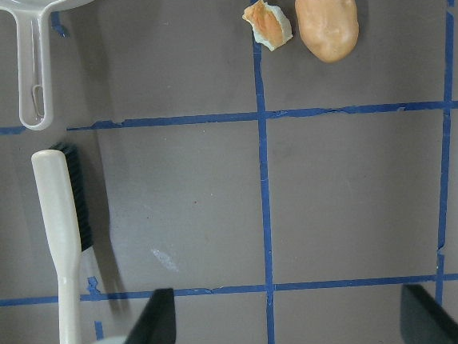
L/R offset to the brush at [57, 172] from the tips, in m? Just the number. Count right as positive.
-0.243

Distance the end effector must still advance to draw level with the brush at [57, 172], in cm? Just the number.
27.1

